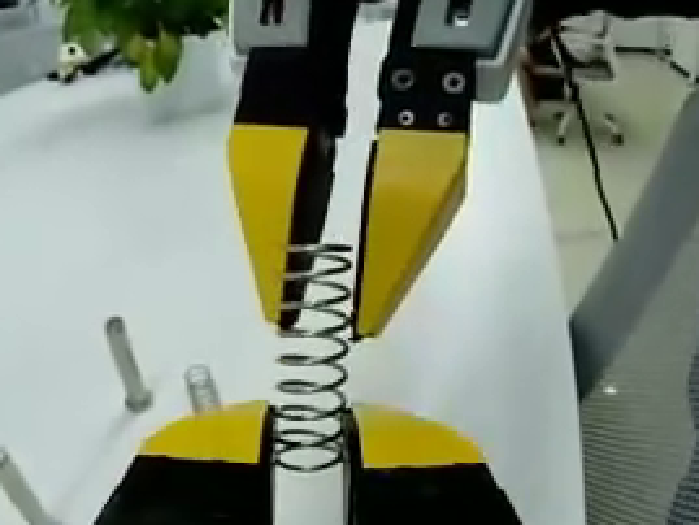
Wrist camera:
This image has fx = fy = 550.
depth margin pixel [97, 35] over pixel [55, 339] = 435 mm
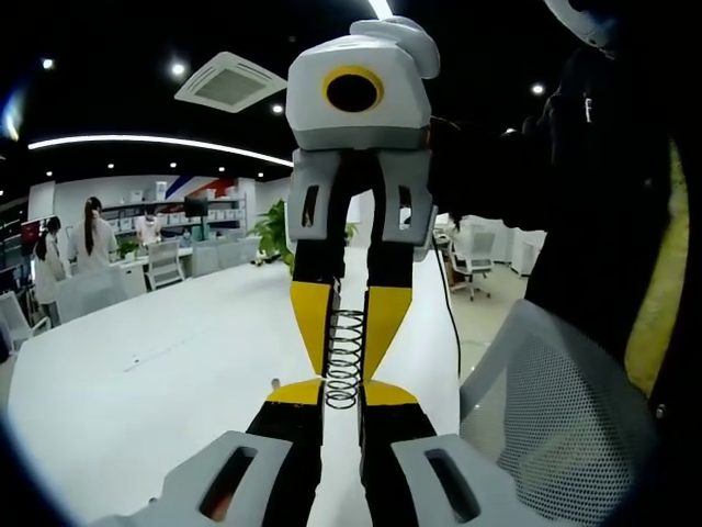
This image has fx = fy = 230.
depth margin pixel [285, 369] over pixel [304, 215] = 254 mm
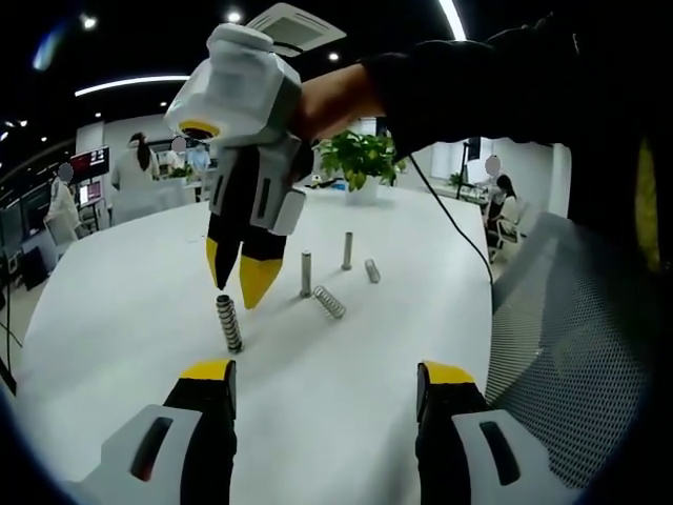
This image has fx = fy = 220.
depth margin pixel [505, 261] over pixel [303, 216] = 1863 mm
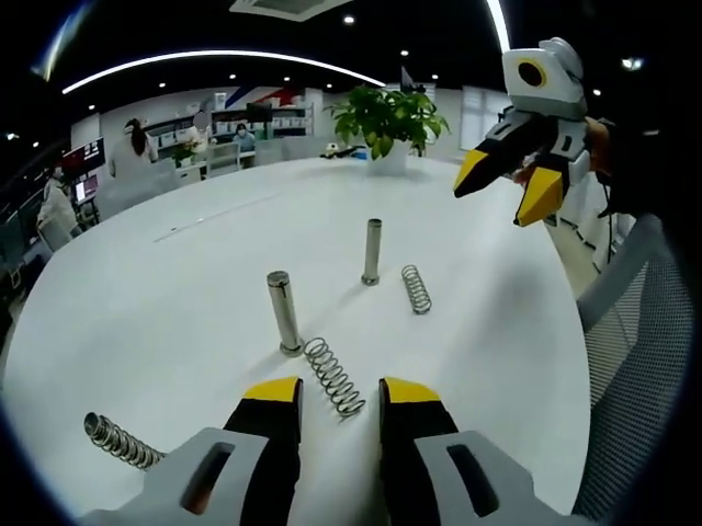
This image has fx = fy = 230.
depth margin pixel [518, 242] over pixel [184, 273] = 90 mm
